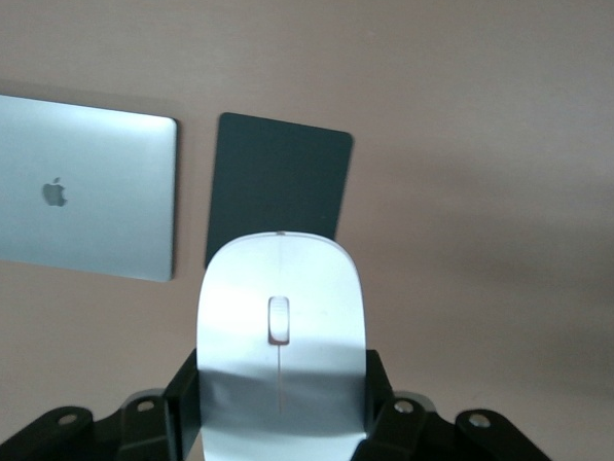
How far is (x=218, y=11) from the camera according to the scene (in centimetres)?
44.1

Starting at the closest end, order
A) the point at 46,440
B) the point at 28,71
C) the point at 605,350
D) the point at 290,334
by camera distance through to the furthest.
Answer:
the point at 46,440 → the point at 290,334 → the point at 28,71 → the point at 605,350

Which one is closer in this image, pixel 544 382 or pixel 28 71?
pixel 28 71

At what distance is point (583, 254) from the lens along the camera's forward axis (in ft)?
1.656

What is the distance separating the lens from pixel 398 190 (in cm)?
49.1

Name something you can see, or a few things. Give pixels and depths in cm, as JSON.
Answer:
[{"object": "white mouse", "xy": [283, 328], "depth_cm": 13.4}]

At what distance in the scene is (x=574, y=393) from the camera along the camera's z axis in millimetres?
563

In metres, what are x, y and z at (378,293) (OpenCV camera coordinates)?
(0.096, 0.084, 0.531)

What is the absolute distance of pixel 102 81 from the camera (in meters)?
0.467

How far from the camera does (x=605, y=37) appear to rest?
17.08 inches

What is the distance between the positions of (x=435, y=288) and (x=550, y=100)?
263 millimetres

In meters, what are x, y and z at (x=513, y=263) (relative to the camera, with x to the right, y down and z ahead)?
(0.268, 0.043, 0.512)

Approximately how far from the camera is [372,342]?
1.811 ft

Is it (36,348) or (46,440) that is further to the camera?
(36,348)

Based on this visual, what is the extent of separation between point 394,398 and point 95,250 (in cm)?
50.5

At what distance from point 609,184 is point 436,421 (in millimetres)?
503

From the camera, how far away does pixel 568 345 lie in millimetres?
542

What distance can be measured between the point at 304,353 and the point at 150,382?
0.537 m
